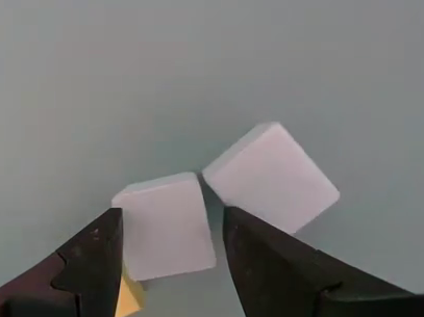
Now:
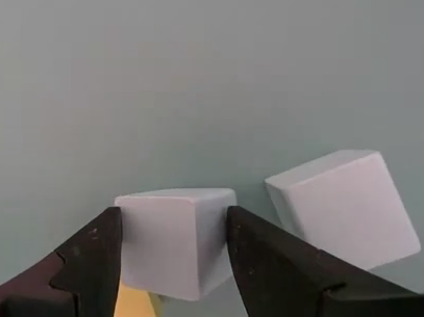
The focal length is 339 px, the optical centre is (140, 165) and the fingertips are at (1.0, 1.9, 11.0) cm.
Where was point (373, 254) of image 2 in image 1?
[299, 210]
